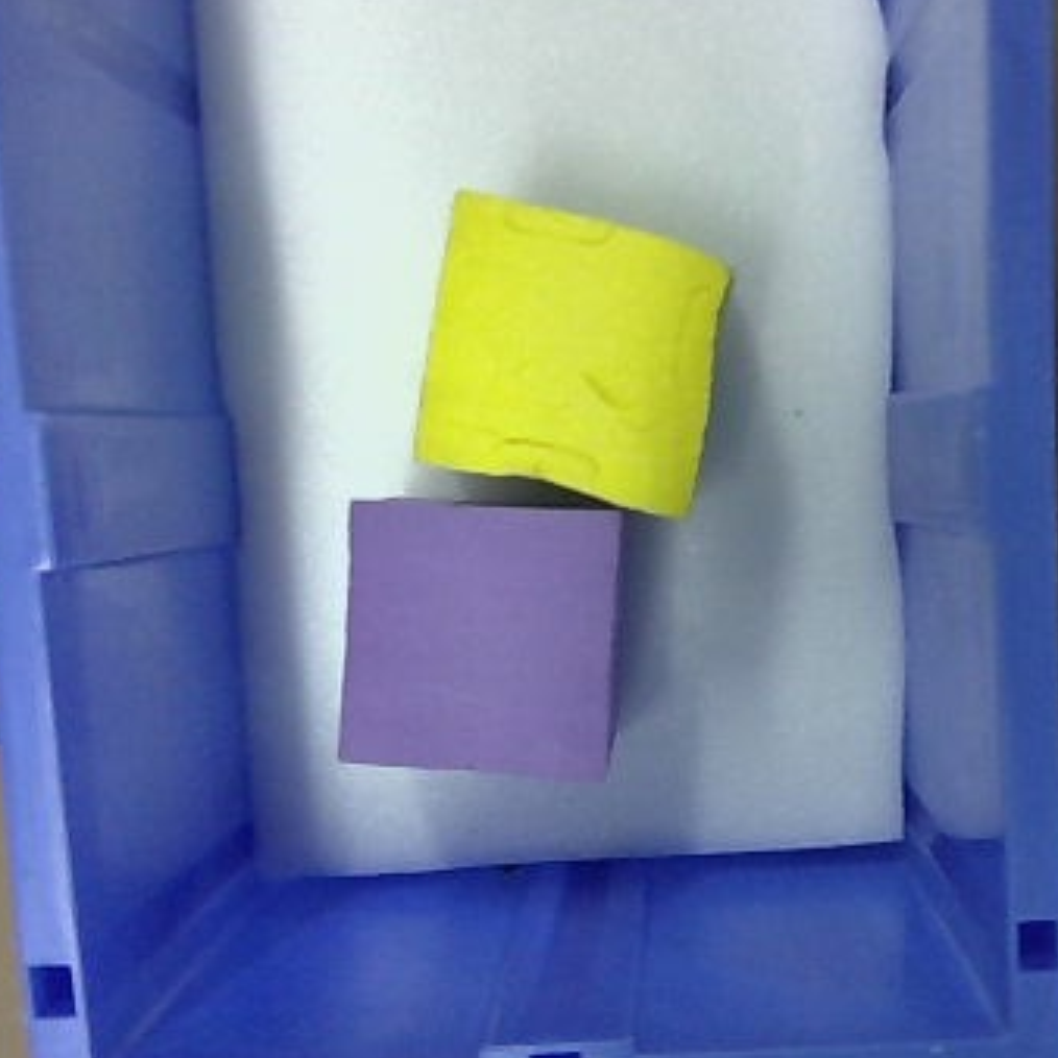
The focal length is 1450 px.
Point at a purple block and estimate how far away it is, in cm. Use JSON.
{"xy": [477, 665], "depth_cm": 31.4}
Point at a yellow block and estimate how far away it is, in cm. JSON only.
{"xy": [574, 327], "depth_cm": 30.7}
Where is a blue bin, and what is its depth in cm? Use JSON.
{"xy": [208, 993], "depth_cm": 31.6}
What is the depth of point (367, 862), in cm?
37.4
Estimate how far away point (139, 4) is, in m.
0.323
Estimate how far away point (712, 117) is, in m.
0.360
